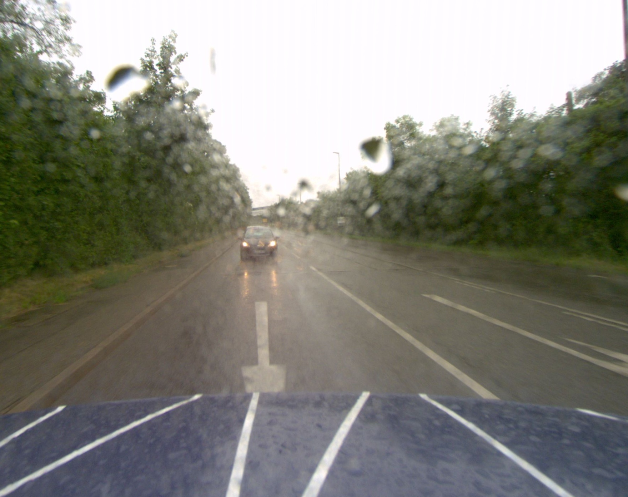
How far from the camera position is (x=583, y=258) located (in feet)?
38.2

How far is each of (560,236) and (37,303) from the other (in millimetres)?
16877

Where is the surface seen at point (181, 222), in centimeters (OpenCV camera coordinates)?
(-912, -173, 2074)

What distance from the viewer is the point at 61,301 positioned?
6.31 metres

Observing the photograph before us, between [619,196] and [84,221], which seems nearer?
[84,221]

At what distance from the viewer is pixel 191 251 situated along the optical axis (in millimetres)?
19698

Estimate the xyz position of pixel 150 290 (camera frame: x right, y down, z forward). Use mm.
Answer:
(-4250, 1079, 7788)

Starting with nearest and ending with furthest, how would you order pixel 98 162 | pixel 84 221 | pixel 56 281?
pixel 56 281 → pixel 84 221 → pixel 98 162

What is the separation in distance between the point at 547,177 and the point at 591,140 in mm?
4068

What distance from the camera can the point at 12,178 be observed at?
576 cm

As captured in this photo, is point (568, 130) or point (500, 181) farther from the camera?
point (500, 181)

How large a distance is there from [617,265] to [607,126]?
3.97 metres

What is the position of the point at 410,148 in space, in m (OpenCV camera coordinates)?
(6.09, -6.70, 22.74)

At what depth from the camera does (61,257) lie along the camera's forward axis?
753cm

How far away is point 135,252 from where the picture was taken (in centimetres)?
1256

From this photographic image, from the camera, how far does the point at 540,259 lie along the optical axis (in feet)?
41.7

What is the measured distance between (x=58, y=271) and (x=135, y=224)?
601 cm

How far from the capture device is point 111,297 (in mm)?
7279

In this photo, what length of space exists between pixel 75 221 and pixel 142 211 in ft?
19.3

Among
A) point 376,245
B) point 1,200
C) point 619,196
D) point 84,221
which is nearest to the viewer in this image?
point 1,200

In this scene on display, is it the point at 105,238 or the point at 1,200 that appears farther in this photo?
the point at 105,238

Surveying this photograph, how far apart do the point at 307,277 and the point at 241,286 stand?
2.11 meters

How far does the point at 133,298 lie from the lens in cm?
697
